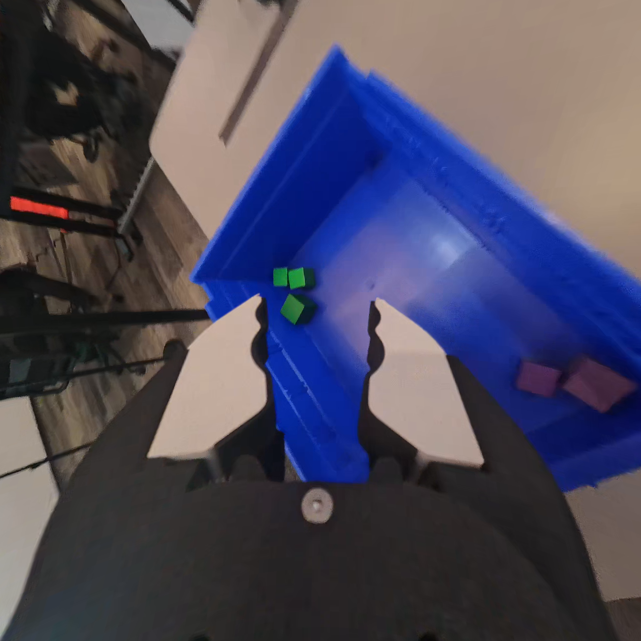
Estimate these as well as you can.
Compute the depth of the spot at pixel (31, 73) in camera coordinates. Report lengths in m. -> 1.046 m.
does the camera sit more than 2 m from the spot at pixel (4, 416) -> Yes.
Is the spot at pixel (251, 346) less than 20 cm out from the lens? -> Yes.
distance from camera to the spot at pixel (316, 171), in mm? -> 233 mm.
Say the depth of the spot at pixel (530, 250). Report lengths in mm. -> 151 mm.
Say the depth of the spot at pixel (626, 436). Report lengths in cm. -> 14.7 cm.
